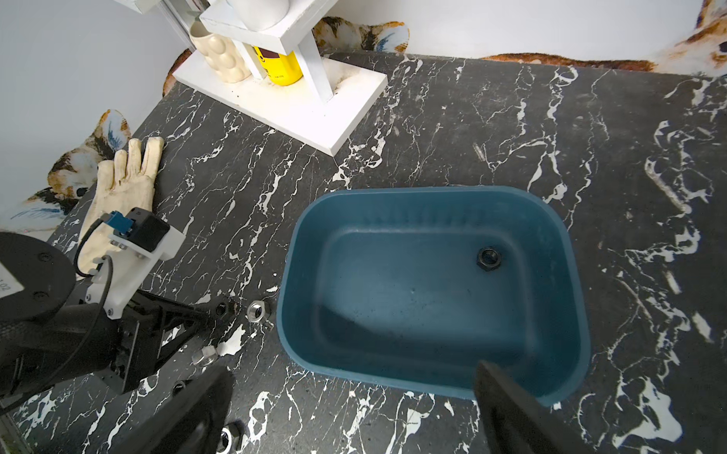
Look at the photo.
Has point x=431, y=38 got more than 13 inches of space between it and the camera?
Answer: yes
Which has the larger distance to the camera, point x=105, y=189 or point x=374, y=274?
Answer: point x=105, y=189
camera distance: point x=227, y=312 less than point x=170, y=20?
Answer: yes
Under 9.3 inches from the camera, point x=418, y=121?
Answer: no
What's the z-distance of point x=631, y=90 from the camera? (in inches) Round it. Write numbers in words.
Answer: thirteen inches
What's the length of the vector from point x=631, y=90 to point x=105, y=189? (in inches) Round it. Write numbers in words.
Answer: thirty-two inches
